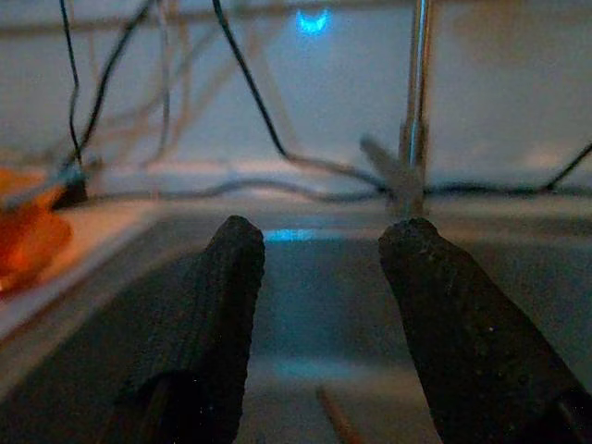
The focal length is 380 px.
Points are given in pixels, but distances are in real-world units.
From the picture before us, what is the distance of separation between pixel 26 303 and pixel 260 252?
0.828ft

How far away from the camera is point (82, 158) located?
453 mm

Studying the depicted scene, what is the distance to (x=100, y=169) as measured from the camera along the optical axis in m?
0.466

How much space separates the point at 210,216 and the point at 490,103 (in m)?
0.314

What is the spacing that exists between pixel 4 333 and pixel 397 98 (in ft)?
1.236

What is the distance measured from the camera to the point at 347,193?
41.6cm

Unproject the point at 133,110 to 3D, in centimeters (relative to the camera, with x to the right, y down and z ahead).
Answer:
(-18.7, -12.3, 43.0)

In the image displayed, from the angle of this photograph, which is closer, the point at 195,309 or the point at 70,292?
the point at 195,309

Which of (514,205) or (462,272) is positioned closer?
(462,272)

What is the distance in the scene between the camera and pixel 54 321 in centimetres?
24.5

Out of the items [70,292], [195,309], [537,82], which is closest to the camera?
[195,309]

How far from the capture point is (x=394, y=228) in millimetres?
106

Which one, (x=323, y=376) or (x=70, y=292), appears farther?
(x=323, y=376)

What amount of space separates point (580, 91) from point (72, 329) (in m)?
0.482

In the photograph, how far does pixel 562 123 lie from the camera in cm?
37.2

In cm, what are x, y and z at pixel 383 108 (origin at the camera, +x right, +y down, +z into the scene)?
(9.2, -11.2, 38.4)

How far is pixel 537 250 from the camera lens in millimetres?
323

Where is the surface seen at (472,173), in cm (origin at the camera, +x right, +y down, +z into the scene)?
(19.4, -4.7, 40.3)

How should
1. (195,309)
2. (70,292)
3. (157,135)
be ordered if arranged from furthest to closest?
(157,135) → (70,292) → (195,309)

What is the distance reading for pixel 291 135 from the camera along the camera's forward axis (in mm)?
414

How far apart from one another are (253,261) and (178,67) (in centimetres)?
37.6

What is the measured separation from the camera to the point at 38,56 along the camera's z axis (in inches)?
16.27

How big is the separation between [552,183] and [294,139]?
28.0 cm
